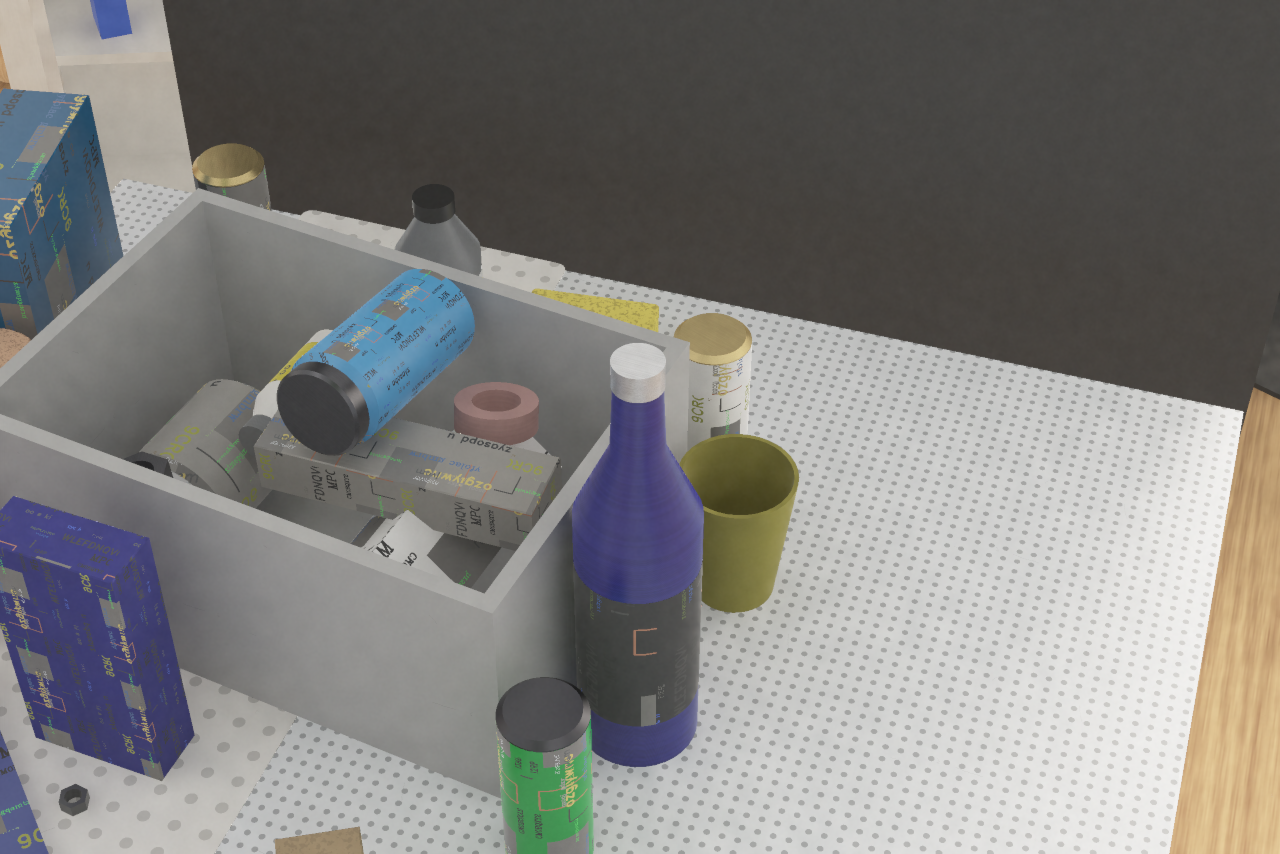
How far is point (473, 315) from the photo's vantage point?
1.367 metres

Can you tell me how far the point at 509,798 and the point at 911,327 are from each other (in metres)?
0.705

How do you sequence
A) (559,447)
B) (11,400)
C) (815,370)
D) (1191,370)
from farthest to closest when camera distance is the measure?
(1191,370)
(815,370)
(559,447)
(11,400)

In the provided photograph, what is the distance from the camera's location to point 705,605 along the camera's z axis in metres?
1.370

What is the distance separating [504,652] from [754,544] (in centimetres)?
21.3

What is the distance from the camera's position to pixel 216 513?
1.197m

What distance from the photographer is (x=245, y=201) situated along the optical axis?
1.514 m

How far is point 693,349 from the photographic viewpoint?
135.9 centimetres

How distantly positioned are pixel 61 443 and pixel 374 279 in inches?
9.98

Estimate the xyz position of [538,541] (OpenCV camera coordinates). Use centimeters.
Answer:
(-5.9, 6.6, 117.7)

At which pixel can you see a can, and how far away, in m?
[545,768], 1.126 m

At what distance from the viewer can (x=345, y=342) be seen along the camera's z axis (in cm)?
126.3

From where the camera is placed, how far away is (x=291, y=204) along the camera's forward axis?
6.103 ft

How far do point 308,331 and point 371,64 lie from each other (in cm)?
35.9

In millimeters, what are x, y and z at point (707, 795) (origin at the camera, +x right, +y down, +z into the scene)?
(41, 227, 1255)

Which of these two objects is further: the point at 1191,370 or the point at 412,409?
the point at 1191,370

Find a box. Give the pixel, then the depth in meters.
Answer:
(91, 638), 1.184 meters

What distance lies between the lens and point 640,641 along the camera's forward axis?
119.1 cm

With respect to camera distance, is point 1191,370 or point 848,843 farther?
point 1191,370
